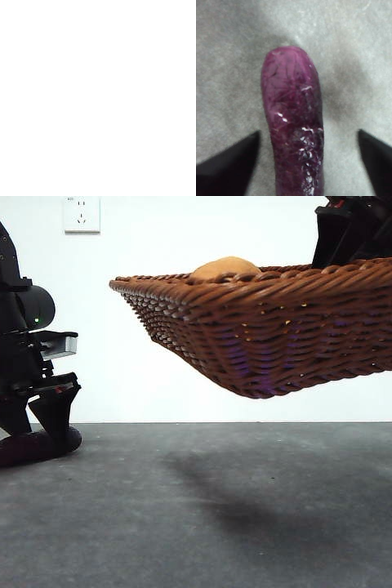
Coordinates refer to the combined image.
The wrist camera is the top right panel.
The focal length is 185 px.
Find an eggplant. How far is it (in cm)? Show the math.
Pixel: (294, 135)
Endpoints: (268, 124), (322, 119)
Span in the image = sqrt((322 - 268)^2 + (124 - 119)^2) = 54 px
Real span ≈ 3.5 cm
Distance = focal length * real span / span in the image = 185 * 3.5 / 54 = 12.0 cm
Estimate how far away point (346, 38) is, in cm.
15.1
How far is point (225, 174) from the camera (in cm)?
8.7
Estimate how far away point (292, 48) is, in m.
0.120
